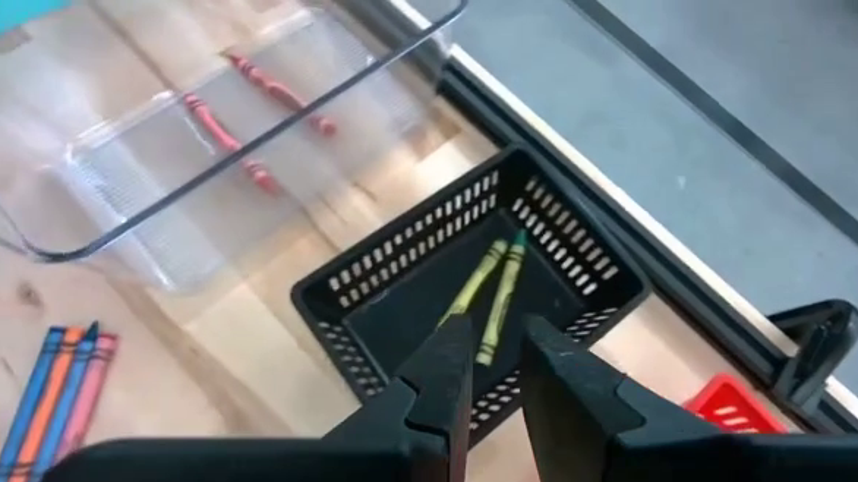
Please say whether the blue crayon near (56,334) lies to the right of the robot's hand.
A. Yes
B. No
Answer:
B.
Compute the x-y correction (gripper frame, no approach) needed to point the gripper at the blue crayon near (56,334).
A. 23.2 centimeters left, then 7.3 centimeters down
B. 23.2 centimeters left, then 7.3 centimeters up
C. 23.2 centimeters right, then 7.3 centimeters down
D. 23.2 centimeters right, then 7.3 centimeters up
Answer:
A.
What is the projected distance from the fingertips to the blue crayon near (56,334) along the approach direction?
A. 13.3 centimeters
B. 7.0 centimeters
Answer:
A.
